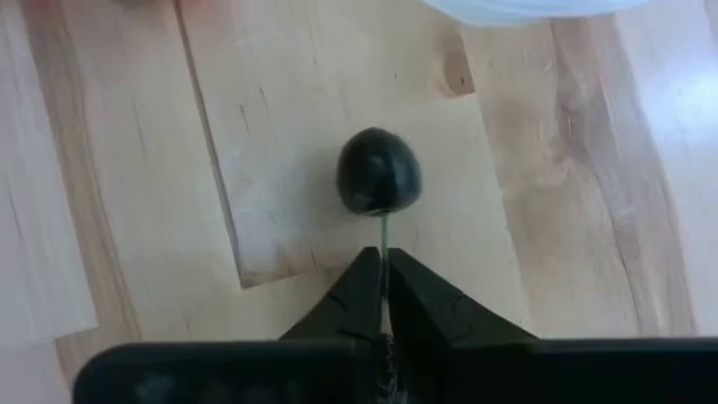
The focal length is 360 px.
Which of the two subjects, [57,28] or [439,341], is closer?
[439,341]

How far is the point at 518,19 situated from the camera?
4.72 inches

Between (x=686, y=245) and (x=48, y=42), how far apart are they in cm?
21.7

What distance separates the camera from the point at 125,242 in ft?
0.36

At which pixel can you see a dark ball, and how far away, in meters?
(380, 172), 0.102 meters

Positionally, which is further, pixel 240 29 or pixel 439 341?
pixel 240 29

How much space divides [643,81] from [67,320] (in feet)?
0.66

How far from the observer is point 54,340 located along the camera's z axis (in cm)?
10.7

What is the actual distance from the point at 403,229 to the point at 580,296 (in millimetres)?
65

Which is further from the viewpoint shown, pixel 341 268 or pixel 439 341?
pixel 341 268

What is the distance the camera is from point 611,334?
122 millimetres

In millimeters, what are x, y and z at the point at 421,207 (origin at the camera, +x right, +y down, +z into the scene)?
(20, 2, 118)

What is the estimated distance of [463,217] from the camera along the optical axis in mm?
119

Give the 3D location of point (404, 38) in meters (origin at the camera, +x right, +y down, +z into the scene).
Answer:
(0.015, -0.053, 0.118)

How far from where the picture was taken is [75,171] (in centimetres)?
10.9

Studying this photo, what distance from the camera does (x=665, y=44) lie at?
0.13m

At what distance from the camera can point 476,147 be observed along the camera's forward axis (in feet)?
0.39

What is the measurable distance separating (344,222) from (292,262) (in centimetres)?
2.0
